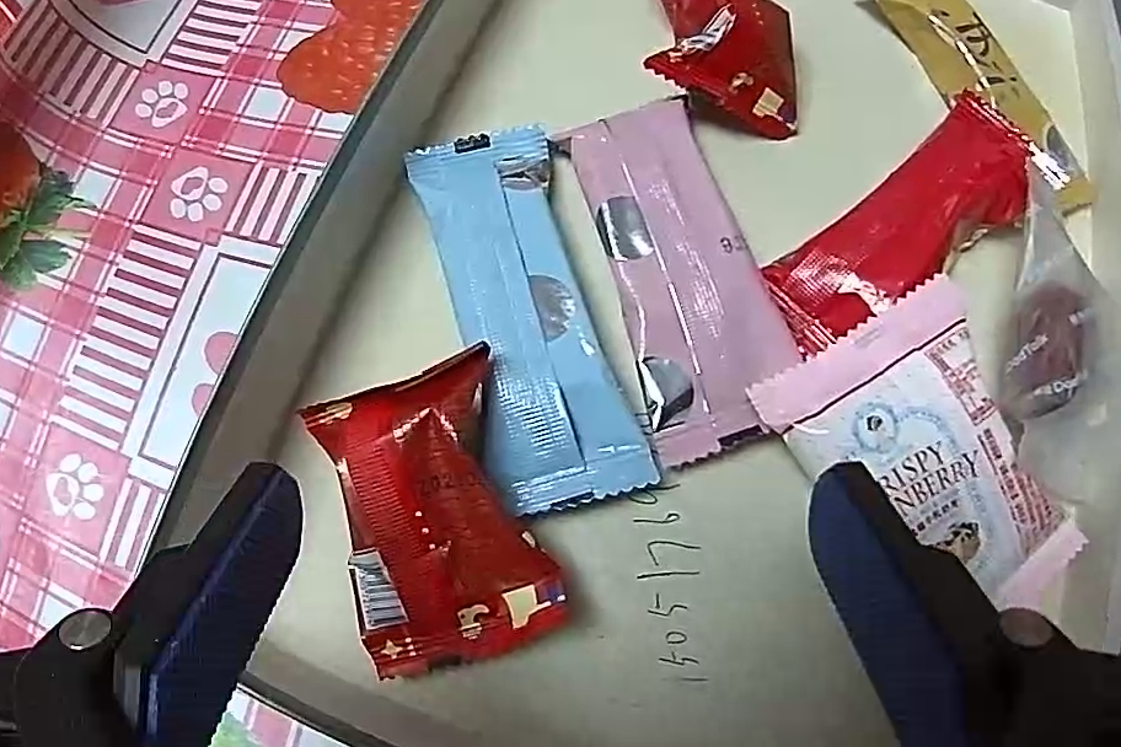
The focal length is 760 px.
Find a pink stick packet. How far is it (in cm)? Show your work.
Location: (677, 284)
Edge pixels: (620, 298), (753, 257)
Span in the image = √((753 − 620)² + (298 − 257)²) = 139 px
Real span ≈ 3.1 cm
Depth = focal length × real span / span in the image = 760 × 3.1 / 139 = 16.9 cm
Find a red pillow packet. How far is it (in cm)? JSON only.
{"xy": [438, 530], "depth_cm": 13.8}
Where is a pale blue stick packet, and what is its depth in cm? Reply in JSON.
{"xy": [524, 321], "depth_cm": 16.0}
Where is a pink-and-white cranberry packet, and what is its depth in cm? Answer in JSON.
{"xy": [942, 468], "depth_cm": 13.5}
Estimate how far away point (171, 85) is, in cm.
21.1
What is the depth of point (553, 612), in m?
0.136
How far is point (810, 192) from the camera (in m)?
0.186
